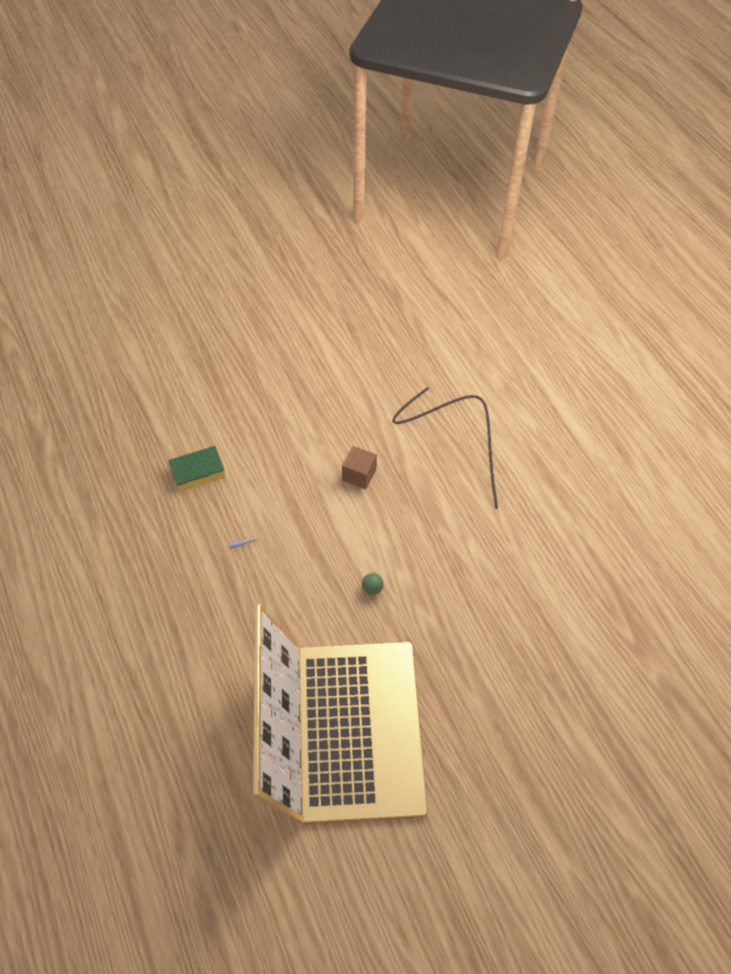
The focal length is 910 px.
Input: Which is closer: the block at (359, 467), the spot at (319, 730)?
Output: the spot at (319, 730)
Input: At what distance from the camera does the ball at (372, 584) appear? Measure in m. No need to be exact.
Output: 1.7 meters
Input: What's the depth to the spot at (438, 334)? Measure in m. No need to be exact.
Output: 2.1 meters
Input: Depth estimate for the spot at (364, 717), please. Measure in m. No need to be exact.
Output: 1.6 meters
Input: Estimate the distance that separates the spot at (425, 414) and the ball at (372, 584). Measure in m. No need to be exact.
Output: 0.5 meters
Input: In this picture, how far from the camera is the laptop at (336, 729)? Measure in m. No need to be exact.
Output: 1.6 meters
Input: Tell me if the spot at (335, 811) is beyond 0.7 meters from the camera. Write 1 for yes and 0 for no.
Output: 1
